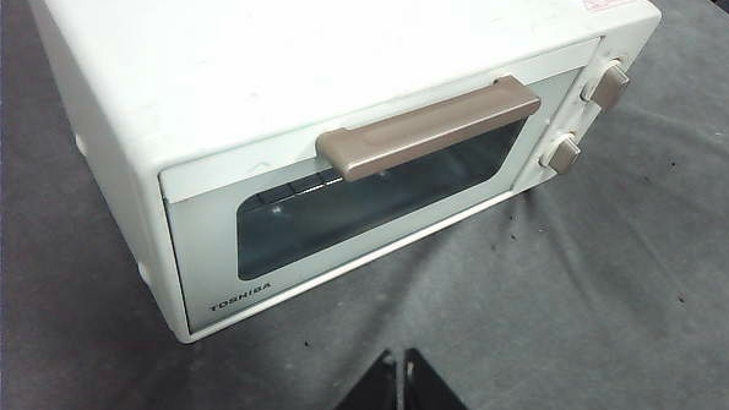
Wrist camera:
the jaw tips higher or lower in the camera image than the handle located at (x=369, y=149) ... lower
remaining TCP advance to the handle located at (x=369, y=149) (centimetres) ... 15.6
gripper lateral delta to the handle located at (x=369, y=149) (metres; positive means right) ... -0.016
